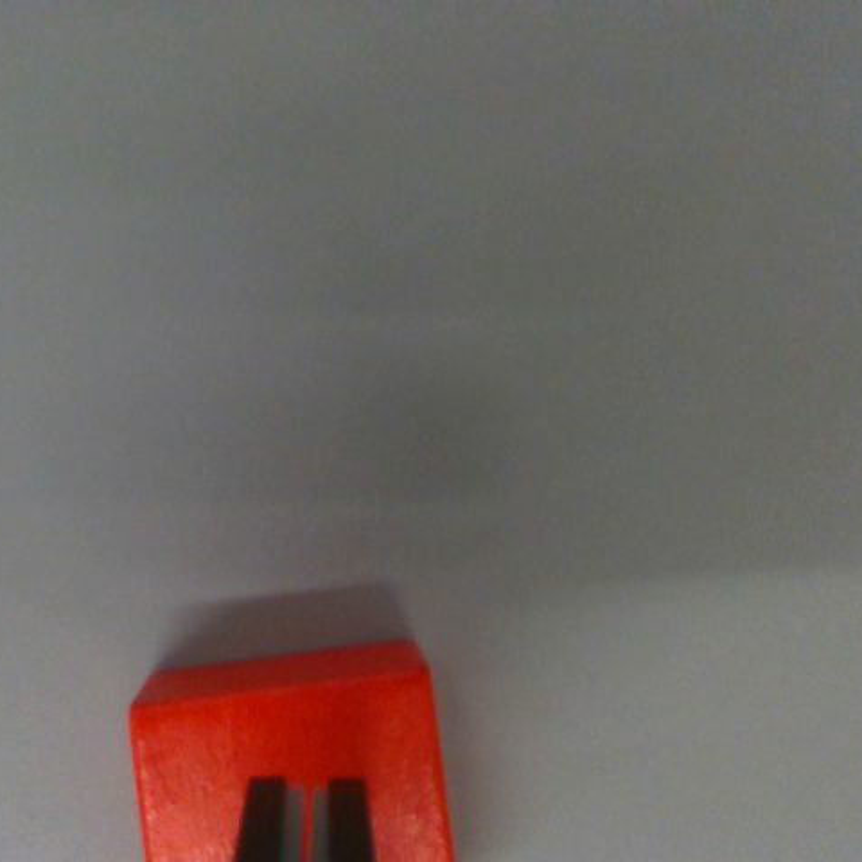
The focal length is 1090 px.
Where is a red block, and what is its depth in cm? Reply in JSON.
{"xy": [322, 717], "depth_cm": 16.3}
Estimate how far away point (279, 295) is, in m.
0.18
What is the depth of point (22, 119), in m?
0.18
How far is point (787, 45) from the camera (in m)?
0.18
